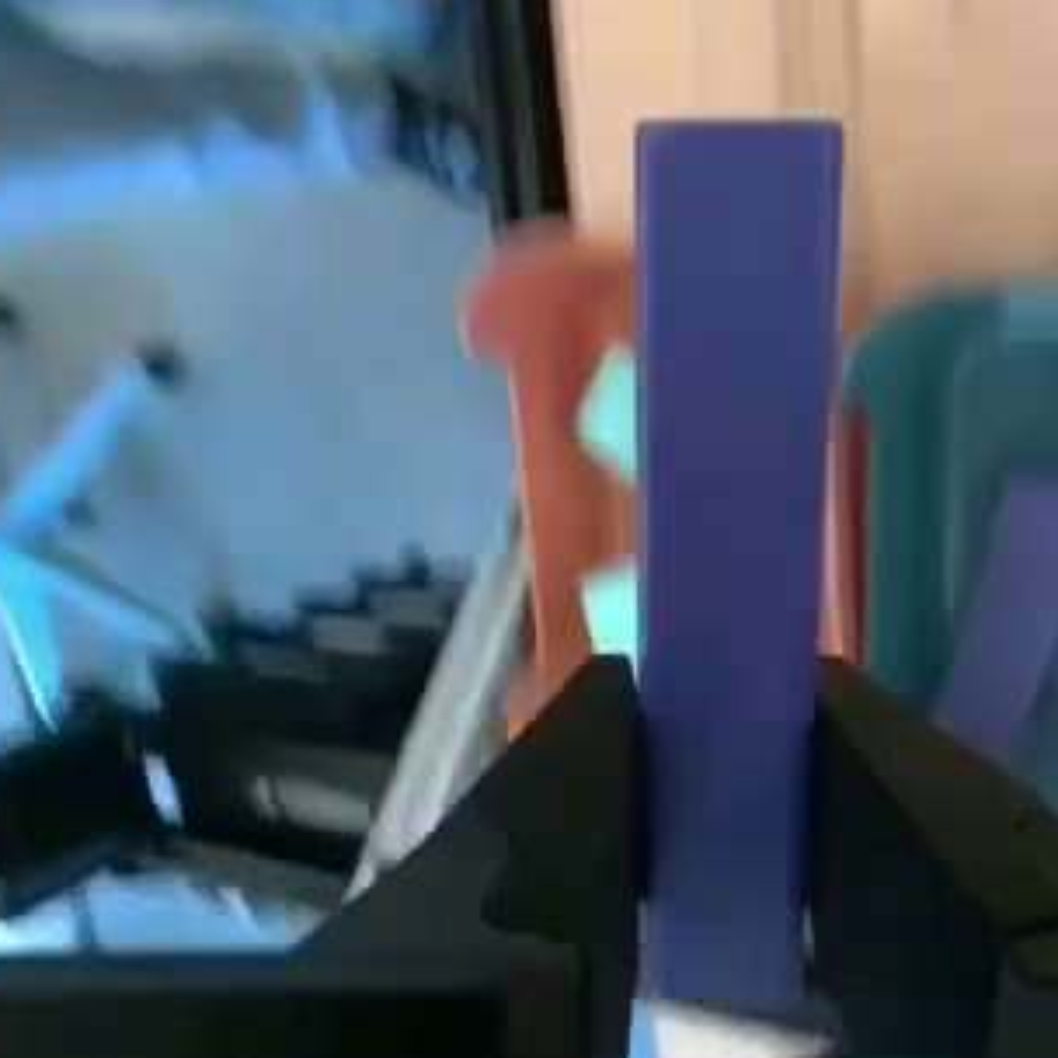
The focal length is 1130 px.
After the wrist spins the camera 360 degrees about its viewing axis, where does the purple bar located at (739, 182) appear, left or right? Right
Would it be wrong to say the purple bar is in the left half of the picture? Yes
